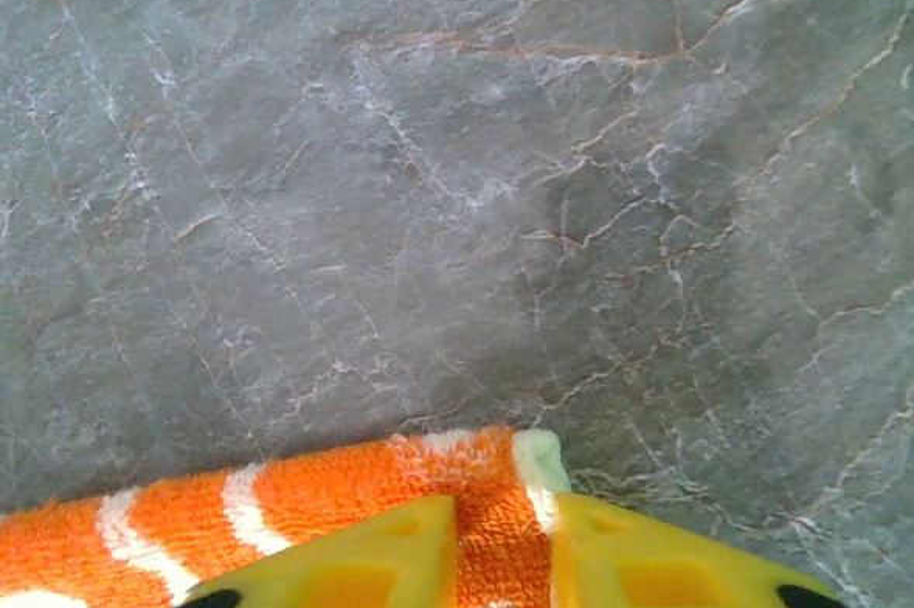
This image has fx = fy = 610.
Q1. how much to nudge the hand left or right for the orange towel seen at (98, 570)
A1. 7.2 cm left

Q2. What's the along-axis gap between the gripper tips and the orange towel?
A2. approximately 0.6 cm

